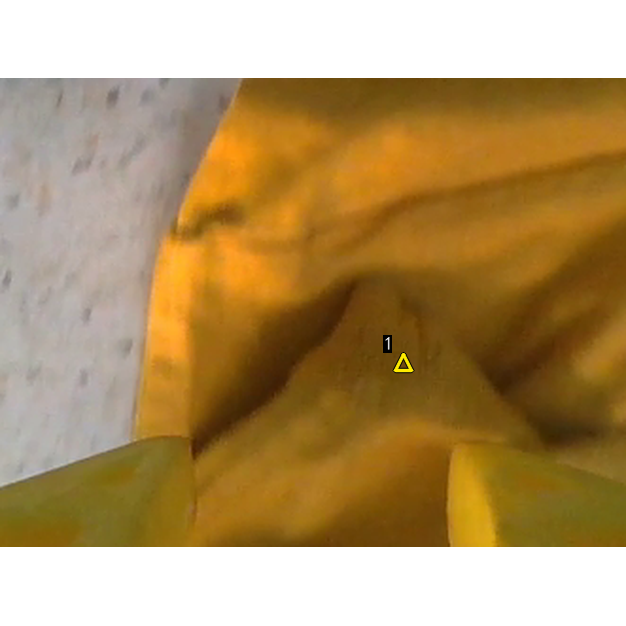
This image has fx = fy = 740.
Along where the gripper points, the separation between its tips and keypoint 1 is 5.0 cm.
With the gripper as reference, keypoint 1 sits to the right.
